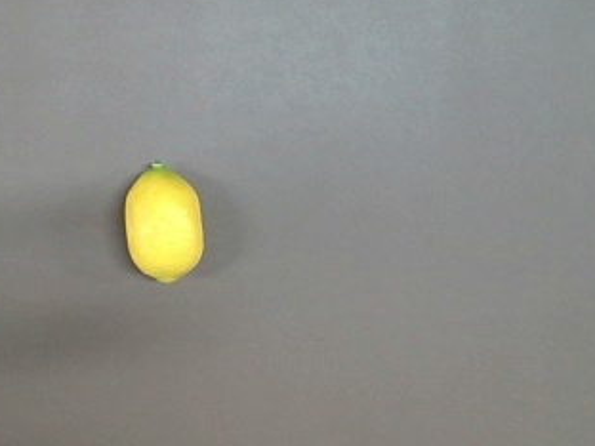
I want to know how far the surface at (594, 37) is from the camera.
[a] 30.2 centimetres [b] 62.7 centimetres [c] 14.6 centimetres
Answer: [b] 62.7 centimetres
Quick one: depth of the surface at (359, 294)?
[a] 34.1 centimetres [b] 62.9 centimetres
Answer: [b] 62.9 centimetres
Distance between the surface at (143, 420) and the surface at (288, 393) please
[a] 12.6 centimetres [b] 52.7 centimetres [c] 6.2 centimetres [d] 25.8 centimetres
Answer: [a] 12.6 centimetres
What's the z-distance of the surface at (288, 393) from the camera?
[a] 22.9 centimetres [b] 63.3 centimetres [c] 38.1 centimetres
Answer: [b] 63.3 centimetres
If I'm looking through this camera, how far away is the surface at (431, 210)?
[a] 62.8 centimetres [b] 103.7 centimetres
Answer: [a] 62.8 centimetres
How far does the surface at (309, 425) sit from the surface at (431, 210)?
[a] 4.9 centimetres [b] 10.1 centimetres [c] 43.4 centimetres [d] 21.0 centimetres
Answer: [d] 21.0 centimetres
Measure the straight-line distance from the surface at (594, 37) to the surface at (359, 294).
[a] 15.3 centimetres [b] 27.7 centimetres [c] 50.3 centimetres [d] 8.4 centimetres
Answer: [b] 27.7 centimetres
